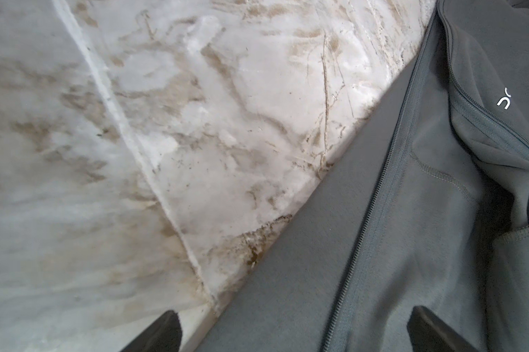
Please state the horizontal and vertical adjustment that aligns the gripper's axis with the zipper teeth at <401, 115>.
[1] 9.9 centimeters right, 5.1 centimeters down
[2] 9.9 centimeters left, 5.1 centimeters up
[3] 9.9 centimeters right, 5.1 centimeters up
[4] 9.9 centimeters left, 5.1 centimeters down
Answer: [3] 9.9 centimeters right, 5.1 centimeters up
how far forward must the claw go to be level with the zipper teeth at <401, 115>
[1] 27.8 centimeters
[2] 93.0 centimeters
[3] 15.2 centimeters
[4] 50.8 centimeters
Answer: [3] 15.2 centimeters
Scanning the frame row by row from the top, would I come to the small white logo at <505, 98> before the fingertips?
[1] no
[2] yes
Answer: [2] yes
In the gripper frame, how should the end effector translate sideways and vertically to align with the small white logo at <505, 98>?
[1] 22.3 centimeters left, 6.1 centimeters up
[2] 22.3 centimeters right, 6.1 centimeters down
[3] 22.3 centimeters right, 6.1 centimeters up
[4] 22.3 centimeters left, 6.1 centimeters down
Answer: [3] 22.3 centimeters right, 6.1 centimeters up
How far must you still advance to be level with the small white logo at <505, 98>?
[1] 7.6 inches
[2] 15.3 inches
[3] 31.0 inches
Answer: [1] 7.6 inches
